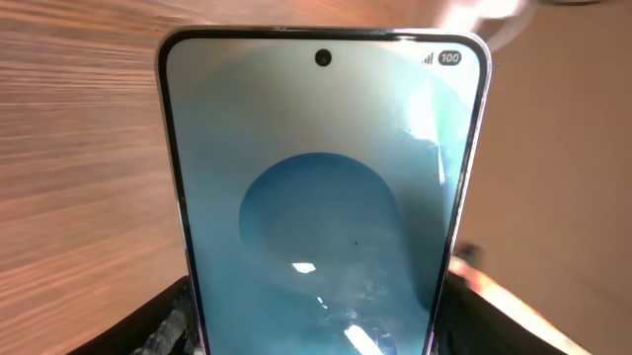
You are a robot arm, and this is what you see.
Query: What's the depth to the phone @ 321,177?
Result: ~81 mm
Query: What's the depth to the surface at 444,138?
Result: ~78 mm
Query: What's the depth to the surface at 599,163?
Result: ~654 mm
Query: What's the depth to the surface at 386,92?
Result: ~75 mm
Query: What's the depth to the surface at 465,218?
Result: ~843 mm
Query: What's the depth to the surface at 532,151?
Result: ~717 mm
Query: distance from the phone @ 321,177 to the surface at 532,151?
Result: ~803 mm
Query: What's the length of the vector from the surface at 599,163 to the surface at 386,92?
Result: ~812 mm
